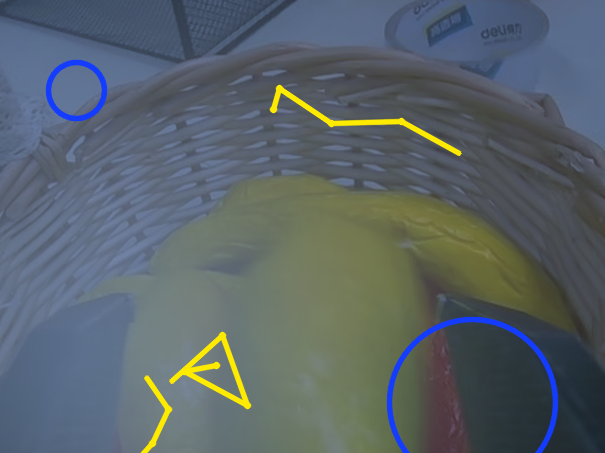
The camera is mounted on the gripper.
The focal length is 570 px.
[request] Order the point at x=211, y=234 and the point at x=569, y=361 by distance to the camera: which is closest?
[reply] The point at x=569, y=361
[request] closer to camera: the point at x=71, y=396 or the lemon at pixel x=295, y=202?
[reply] The point at x=71, y=396
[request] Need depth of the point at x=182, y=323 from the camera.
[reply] Approx. 12.4 centimetres
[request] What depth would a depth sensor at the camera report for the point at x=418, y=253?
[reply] Approx. 15.3 centimetres
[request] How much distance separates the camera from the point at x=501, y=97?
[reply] Approx. 18.3 centimetres
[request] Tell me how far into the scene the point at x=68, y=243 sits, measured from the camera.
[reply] Approx. 20.1 centimetres
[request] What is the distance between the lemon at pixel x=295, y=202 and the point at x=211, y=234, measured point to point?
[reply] Approx. 2.6 centimetres
